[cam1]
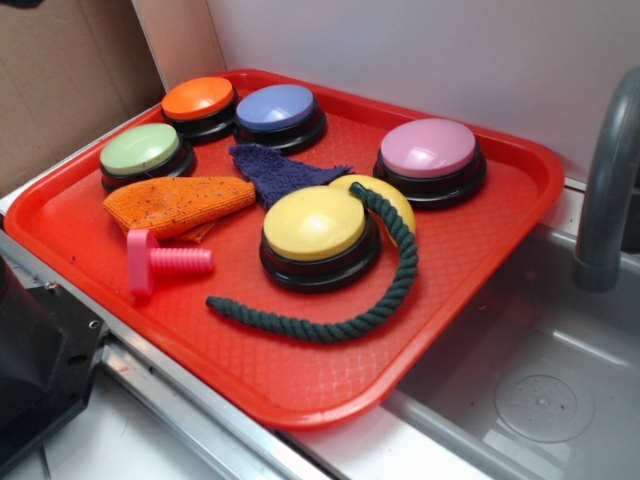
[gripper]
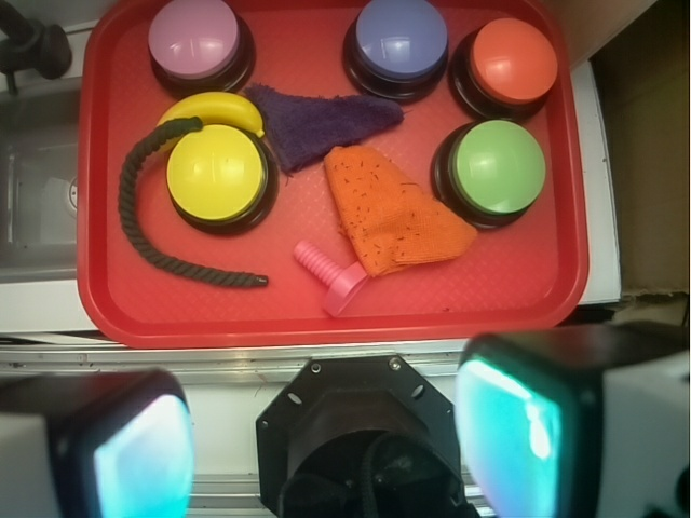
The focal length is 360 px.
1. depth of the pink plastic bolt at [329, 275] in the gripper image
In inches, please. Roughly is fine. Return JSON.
{"result_in": 10}
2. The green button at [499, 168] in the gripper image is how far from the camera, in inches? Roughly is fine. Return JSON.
{"result_in": 10}
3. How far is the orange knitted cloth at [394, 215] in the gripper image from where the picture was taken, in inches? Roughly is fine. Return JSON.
{"result_in": 10}
